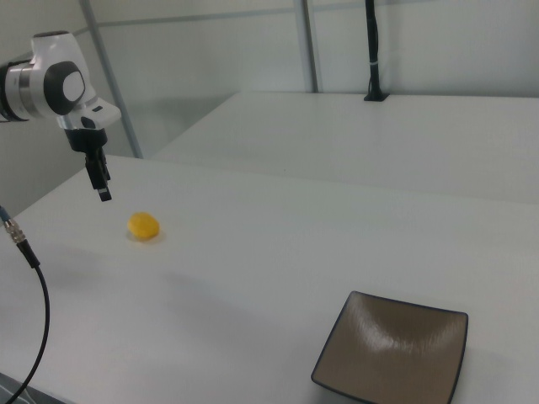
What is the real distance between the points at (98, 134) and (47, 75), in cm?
18.9
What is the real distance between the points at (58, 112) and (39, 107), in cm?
3.2
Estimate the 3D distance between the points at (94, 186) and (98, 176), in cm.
2.4
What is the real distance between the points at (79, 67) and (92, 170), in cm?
20.3
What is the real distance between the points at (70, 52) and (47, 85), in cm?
10.6
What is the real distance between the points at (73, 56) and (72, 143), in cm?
18.2
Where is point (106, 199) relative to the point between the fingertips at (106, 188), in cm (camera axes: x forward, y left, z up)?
-4.8, -1.5, -2.3
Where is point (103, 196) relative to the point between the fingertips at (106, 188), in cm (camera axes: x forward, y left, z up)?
-5.5, -1.0, -1.8
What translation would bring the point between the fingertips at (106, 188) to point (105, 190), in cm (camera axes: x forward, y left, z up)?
-6.0, -1.7, -0.5
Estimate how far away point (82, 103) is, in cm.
99.9
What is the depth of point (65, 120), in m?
1.007
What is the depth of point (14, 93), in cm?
88.2
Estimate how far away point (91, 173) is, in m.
1.043
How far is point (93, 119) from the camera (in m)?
0.984
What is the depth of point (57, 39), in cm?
92.7
